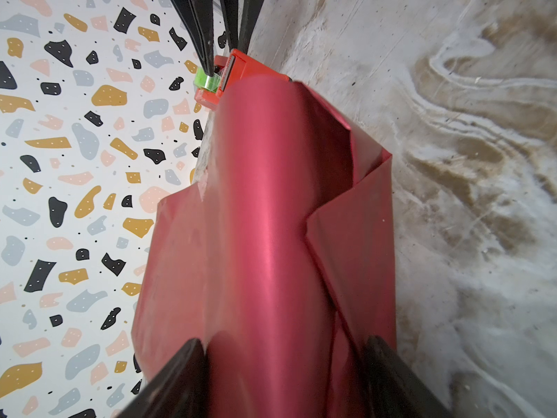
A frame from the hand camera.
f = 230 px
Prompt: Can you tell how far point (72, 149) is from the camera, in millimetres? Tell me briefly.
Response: From the lens, point (72, 149) is about 466 mm away.

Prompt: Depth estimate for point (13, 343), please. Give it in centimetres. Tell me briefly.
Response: Relative to the camera, point (13, 343) sits at a depth of 39.8 cm.

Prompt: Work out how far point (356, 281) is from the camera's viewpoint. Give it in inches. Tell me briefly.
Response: The range from the camera to point (356, 281) is 3.2 in.

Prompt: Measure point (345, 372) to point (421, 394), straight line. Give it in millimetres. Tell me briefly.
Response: Going straight from point (345, 372) to point (421, 394) covers 20 mm.

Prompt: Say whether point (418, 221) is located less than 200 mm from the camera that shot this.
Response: yes

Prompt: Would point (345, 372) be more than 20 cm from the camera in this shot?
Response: no

